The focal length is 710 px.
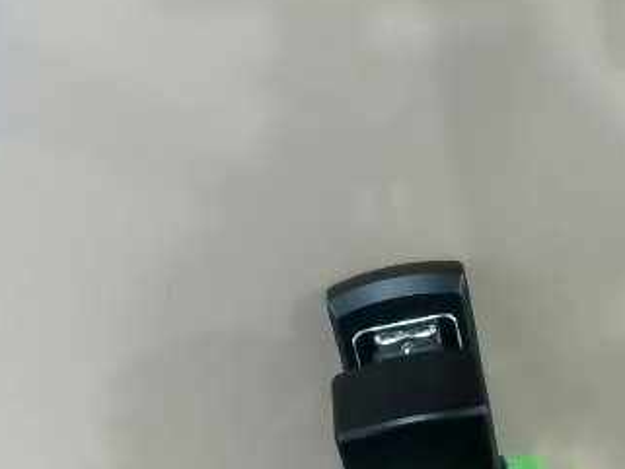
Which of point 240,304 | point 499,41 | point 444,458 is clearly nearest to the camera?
point 444,458

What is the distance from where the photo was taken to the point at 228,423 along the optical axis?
0.581 feet

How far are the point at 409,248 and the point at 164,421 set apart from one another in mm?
78

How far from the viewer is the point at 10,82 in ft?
0.525

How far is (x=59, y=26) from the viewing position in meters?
0.156

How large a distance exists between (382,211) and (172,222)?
49 mm

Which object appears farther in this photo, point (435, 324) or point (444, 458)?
point (435, 324)

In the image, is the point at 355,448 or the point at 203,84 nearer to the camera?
the point at 355,448

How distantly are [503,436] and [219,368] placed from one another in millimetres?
75

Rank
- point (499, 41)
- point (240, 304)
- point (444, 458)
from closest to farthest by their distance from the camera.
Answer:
point (444, 458) < point (499, 41) < point (240, 304)

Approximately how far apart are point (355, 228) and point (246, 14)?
0.054 metres

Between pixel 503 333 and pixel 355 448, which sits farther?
pixel 503 333

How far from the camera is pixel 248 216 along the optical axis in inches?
6.43

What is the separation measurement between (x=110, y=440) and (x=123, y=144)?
0.261 feet

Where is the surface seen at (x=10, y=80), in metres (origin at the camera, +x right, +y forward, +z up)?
(-0.074, 0.160, 0.038)

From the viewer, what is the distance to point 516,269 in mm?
161

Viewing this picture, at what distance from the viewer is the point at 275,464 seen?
7.04 inches

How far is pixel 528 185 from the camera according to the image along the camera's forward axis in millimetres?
156

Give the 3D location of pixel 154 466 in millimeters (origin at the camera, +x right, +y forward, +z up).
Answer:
(-44, 182, -62)

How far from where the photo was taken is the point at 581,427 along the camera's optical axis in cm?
16.9

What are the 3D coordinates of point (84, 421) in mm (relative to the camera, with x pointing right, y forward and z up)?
(-63, 181, -49)

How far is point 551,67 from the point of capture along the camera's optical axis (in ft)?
0.488

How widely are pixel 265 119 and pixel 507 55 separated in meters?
0.055
